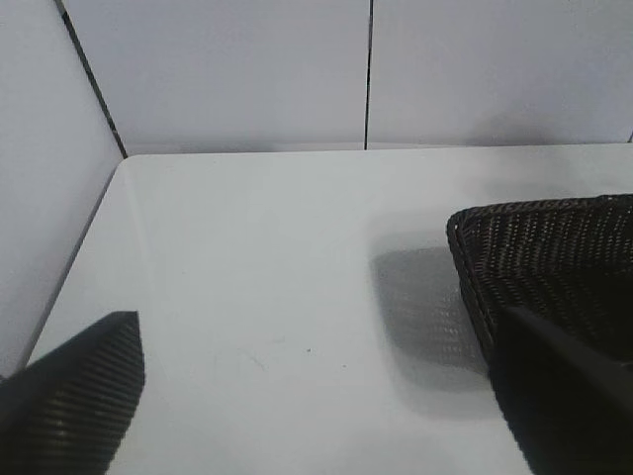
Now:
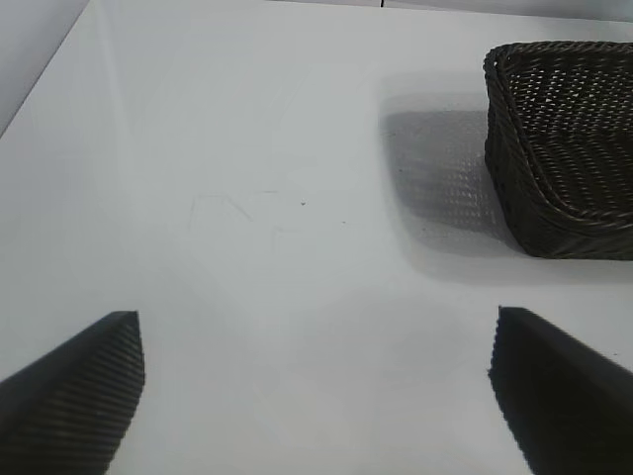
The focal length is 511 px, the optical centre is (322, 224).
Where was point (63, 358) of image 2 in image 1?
on the gripper
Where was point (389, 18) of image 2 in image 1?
[372, 165]
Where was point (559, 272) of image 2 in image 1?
hidden
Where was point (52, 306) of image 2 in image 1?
hidden
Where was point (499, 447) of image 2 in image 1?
out of view
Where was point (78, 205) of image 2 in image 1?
hidden
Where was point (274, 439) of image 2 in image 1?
out of view
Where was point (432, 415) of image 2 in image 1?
out of view
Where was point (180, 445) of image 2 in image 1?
out of view
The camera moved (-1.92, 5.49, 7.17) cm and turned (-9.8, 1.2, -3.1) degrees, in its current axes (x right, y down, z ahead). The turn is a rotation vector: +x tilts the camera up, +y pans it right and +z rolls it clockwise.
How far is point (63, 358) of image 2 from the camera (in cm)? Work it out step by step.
Match in image 1: it moves with the camera, so can't triangulate
Depth by eye ≈ 9.3 cm
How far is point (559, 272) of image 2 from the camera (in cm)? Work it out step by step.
Match in image 1: hidden, so can't triangulate
Depth by eye ≈ 45.2 cm
